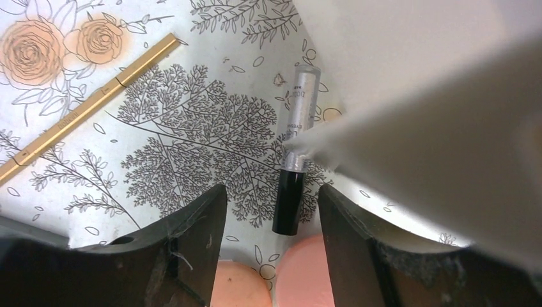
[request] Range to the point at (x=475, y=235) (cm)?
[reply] ~14.5 centimeters
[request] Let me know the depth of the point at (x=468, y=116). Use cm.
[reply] ~15.0 centimeters
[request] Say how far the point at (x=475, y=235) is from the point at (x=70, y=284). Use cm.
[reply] ~17.5 centimeters
